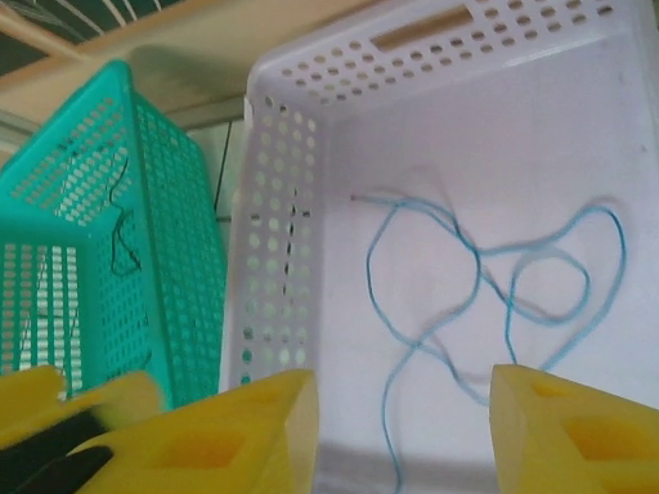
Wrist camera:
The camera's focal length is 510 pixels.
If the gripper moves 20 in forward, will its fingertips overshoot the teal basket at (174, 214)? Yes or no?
yes
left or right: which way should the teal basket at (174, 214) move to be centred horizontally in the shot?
right
